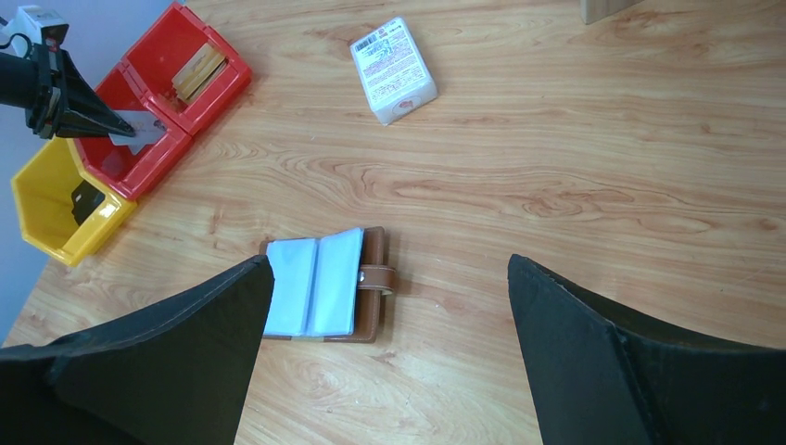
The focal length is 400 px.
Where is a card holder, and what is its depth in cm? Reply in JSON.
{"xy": [325, 283], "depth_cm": 37.3}
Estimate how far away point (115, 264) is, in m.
0.54
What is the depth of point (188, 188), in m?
0.53
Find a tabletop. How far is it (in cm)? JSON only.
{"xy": [602, 185], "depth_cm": 32.0}
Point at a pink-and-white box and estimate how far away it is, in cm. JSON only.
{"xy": [394, 57], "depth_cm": 42.6}
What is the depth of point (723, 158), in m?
0.29
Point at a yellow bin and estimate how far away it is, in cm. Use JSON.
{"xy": [47, 176], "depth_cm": 59.8}
